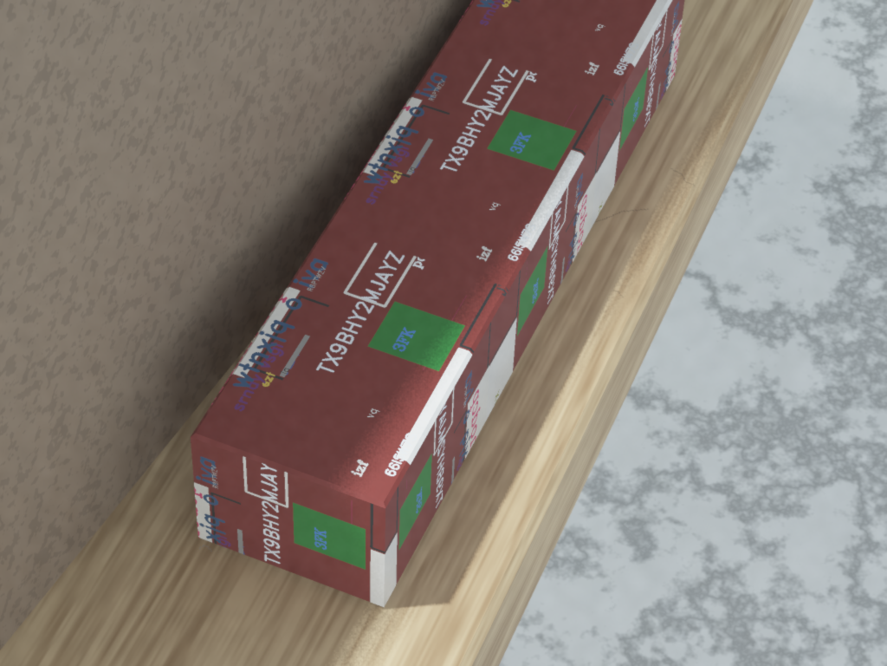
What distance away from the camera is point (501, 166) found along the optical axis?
0.564 metres

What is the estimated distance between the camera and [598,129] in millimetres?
573

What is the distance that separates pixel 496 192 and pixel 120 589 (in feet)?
0.402

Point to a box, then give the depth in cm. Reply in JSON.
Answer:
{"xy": [428, 289], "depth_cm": 53.8}

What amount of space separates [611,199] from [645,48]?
0.040m

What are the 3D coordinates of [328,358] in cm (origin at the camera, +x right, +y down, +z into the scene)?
(-2.4, 0.5, 52.4)

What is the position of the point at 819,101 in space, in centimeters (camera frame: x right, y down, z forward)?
(26.9, -16.6, 176.5)

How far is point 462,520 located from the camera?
54.3 cm

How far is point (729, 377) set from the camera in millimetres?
1592

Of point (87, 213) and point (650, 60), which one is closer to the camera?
point (87, 213)

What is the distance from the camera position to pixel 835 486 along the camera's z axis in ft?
5.039

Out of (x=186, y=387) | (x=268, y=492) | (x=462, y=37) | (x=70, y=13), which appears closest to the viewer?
(x=70, y=13)

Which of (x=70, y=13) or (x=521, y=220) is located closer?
(x=70, y=13)

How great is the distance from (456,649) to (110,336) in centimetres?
9.8

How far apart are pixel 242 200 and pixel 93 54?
0.092 metres

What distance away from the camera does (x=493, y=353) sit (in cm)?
54.5

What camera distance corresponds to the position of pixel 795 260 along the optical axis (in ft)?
5.451

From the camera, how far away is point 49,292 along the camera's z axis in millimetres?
474
